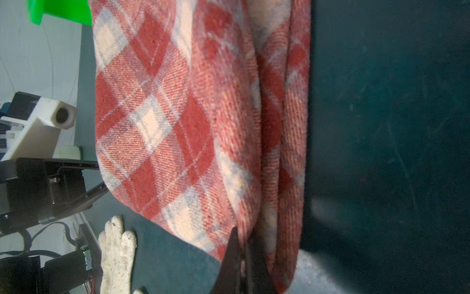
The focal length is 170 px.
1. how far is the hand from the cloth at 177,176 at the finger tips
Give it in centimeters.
6.7 cm
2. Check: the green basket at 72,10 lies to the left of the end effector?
yes
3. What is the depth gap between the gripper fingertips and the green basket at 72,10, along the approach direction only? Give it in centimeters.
24.6 cm
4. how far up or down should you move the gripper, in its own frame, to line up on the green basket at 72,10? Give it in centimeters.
14.1 cm up
